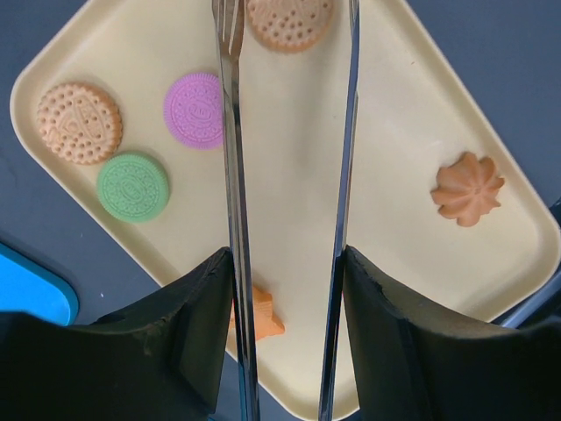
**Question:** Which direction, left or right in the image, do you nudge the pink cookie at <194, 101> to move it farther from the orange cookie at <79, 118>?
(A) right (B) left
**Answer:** A

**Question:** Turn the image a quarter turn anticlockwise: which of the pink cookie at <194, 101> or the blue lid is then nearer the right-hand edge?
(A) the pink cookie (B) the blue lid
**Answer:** B

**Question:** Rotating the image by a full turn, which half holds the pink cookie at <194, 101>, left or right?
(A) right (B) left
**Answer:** B

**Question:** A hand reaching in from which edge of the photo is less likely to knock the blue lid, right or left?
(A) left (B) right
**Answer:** B

